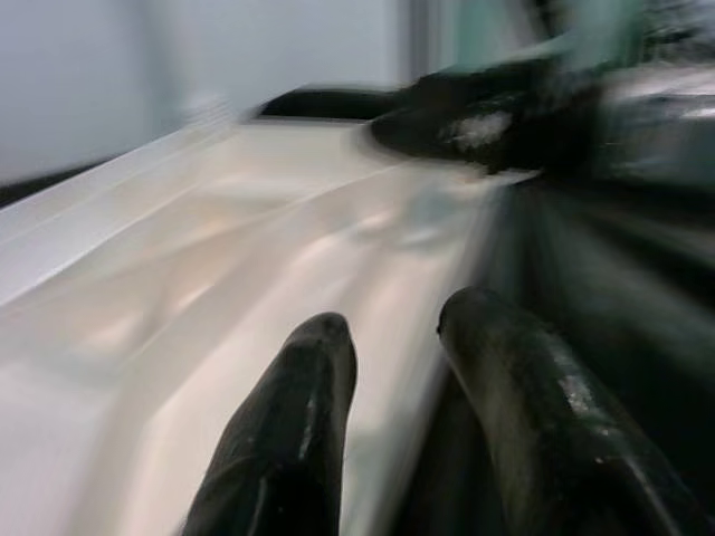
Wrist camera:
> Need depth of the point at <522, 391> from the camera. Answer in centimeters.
About 6.5 cm.
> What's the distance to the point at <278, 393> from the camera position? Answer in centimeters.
About 6.6 cm.
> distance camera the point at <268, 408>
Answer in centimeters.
About 6.4 cm.
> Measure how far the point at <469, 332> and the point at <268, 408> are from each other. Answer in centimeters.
About 4.0 cm.
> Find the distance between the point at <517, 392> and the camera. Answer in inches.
About 2.6 in.
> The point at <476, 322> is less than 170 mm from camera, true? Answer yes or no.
Yes.
